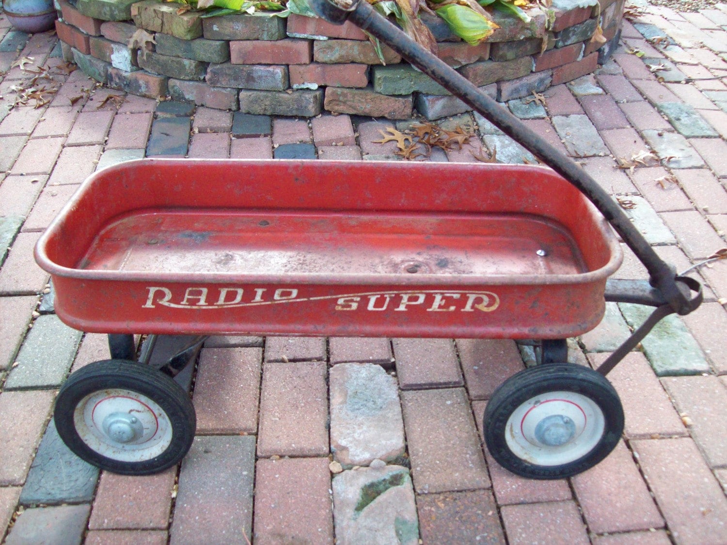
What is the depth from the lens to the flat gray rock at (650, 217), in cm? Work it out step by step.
Edges: (627, 195), (666, 244)
Physical span across the line of sight ≈ 32.1 cm
Span in pixels = sqrt((666 - 627)^2 + (244 - 195)^2) = 63 px
Focal length ≈ 620 px
Distance = focal length * physical span / span in pixels = 620 * 32.1 / 63 = 315.9 cm
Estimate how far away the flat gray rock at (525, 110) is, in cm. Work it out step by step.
Edges: (509, 109), (544, 108)
Physical span across the line of sight ≈ 22.5 cm
Span in pixels = sqrt((544 - 509)^2 + (109 - 108)^2) = 35 px
Distance = focal length * physical span / span in pixels = 620 * 22.5 / 35 = 398.6 cm
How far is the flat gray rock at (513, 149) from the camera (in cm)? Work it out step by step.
Edges: (482, 136), (538, 163)
Physical span across the line of sight ≈ 36.4 cm
Span in pixels = sqrt((538 - 482)^2 + (163 - 136)^2) = 62 px
Distance = focal length * physical span / span in pixels = 620 * 36.4 / 62 = 364.0 cm
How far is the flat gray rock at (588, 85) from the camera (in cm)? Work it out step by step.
Edges: (567, 84), (604, 92)
Physical span across the line of sight ≈ 26.5 cm
Span in pixels = sqrt((604 - 567)^2 + (92 - 84)^2) = 38 px
Distance = focal length * physical span / span in pixels = 620 * 26.5 / 38 = 432.4 cm
